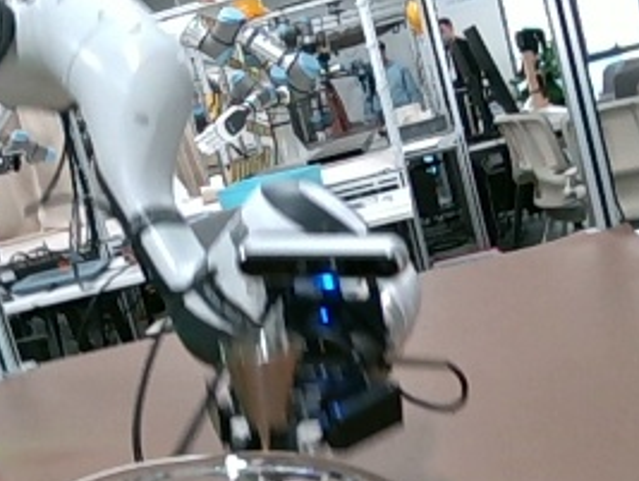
farther item, the surface at <467, 369> vs the surface at <84, 374>:
The surface at <84, 374>
the surface at <80, 89> distance from the surface at <558, 53>:
1002 mm
the surface at <108, 77>/the surface at <573, 82> farther from lens:
The surface at <573, 82>
less depth (the surface at <80, 89> vs the surface at <558, 53>):
The surface at <80, 89>
the surface at <431, 379> depth estimate:
1101 mm
real distance the surface at <431, 379> to the surface at <108, 77>:
518 mm
